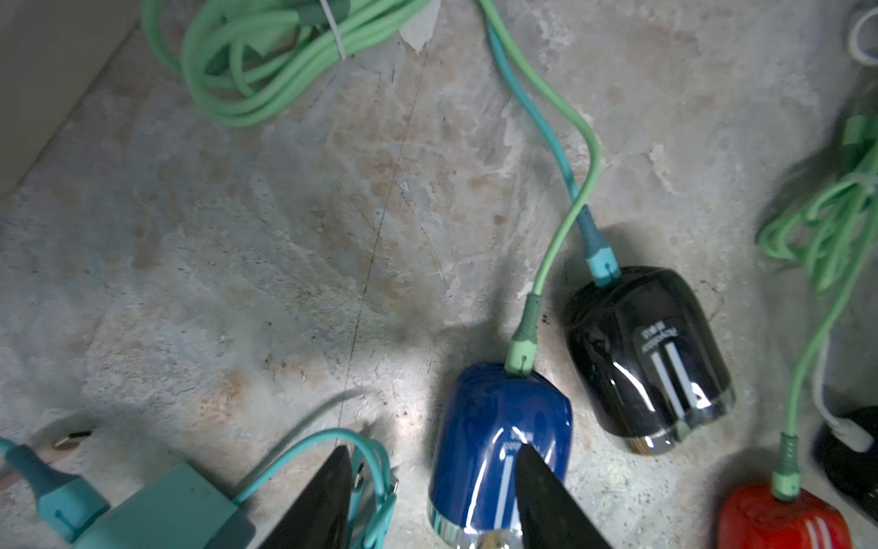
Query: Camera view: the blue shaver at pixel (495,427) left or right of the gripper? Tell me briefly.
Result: Right, I think.
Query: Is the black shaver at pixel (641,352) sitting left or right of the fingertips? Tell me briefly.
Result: The black shaver at pixel (641,352)? right.
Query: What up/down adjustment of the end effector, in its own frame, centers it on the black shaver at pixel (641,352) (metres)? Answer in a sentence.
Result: Offset is 0.008 metres up.
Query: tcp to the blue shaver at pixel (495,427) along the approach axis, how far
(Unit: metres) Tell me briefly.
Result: About 0.024 metres along the axis.
